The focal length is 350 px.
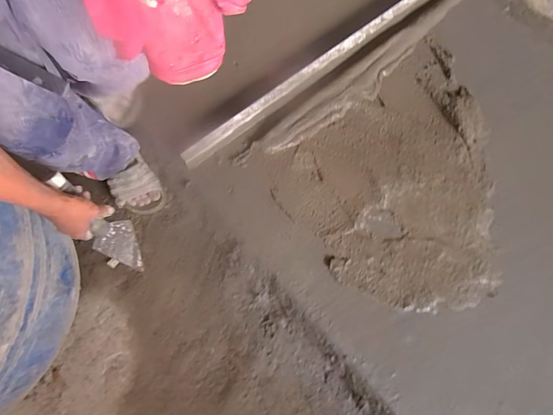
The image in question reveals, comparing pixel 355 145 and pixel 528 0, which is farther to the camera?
pixel 528 0

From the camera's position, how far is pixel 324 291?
80.1 centimetres

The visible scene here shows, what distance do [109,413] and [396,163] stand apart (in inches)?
34.38

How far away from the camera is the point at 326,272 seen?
2.671 ft

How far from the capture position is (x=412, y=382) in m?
0.781

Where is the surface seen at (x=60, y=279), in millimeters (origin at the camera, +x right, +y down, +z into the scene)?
(-386, 129, 589)

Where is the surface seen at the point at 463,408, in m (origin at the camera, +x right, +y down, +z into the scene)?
(0.372, 0.402, 0.775)

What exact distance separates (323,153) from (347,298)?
0.353 m

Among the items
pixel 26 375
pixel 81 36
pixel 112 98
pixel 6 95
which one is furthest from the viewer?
pixel 112 98

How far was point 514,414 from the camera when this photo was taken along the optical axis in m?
0.788

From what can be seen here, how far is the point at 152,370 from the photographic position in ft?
2.566

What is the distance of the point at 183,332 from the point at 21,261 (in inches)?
16.37

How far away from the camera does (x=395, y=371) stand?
2.569ft

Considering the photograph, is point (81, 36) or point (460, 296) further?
point (460, 296)

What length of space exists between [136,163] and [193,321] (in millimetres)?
417

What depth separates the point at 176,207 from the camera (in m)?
0.865

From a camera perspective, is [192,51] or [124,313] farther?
[124,313]

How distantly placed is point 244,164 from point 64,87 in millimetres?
463

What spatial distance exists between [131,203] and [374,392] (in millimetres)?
695

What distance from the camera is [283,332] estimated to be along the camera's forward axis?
0.832 metres

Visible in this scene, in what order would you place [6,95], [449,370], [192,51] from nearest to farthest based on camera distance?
[192,51] < [6,95] < [449,370]

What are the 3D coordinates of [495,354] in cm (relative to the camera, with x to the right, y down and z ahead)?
(45.7, 30.7, 81.0)

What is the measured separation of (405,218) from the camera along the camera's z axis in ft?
2.843
